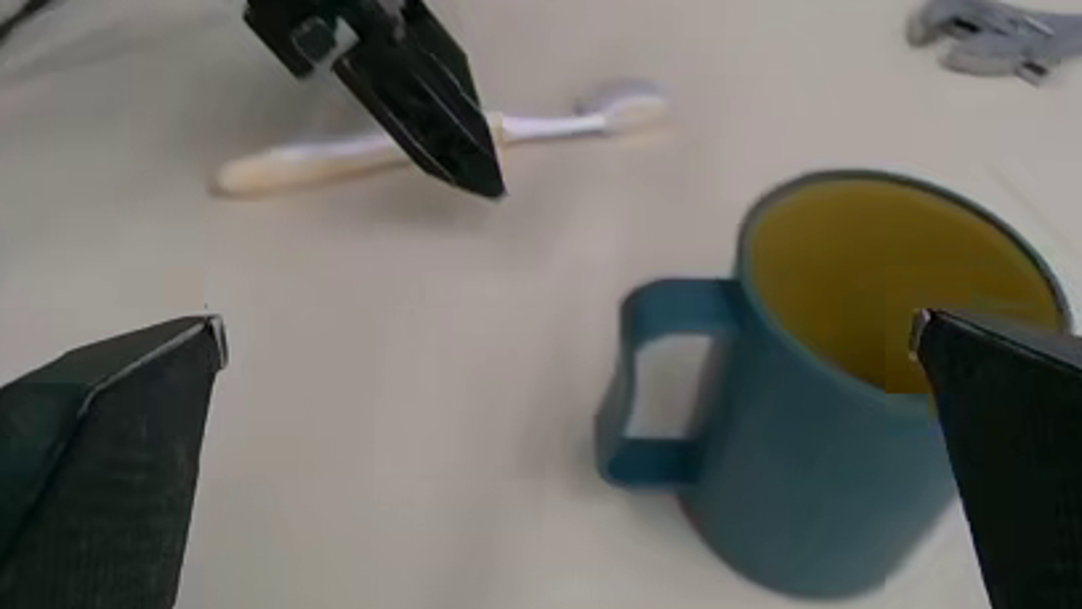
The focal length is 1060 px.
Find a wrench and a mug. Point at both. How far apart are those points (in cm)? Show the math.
Wrench: at (998, 38), depth: about 49.1 cm
Mug: at (814, 477), depth: about 25.6 cm
Difference in the image plane: about 21.8 cm
Depth difference = 49.1 - 25.6 = 23.5 cm
Distance = sqrt(difference in the image plane^2 + depth difference^2) = sqrt(21.8^2 + 23.5^2) = 32.1 cm
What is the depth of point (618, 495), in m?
0.32
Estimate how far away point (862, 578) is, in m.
0.29
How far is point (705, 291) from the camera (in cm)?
25.5
